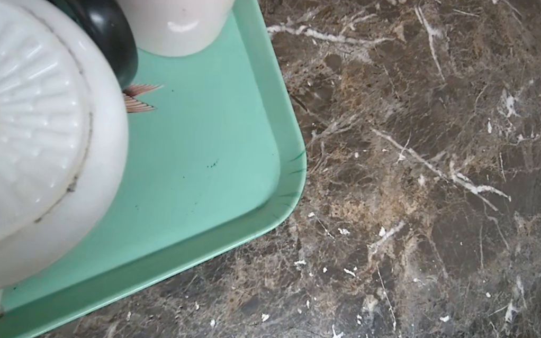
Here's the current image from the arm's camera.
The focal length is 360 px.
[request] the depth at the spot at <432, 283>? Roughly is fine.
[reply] 28 centimetres.
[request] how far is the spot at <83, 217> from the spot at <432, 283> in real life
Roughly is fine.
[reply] 27 centimetres.
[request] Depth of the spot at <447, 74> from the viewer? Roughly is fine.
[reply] 34 centimetres.
